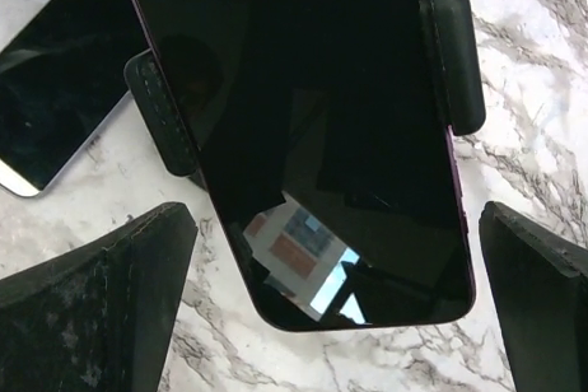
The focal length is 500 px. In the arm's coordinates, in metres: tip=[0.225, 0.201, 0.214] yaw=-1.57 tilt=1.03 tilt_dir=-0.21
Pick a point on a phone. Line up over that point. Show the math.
Phone: pixel (38, 101)
Where the gripper would land: (333, 214)
Error right in the image ≈ -0.130 m
Error up in the image ≈ 0.069 m
Image right, in the arm's axes = (cos(yaw), sin(yaw)) = (cos(-1.57), sin(-1.57)) = (0.001, -1.000)
Image up, in the arm's axes = (-sin(yaw), cos(yaw)) = (1.000, 0.001)
Move = error right × image right + error up × image up = -0.130 × (0.001, -1.000) + 0.069 × (1.000, 0.001) = (0.069, 0.130) m
Goal = tip + move = (0.225, 0.201) + (0.069, 0.130) = (0.294, 0.331) m
Distance to move = √(0.069² + 0.130²) = 0.147 m
Lined up before moving (within 0.02 m)? 0.147 ≥ 0.02, so no
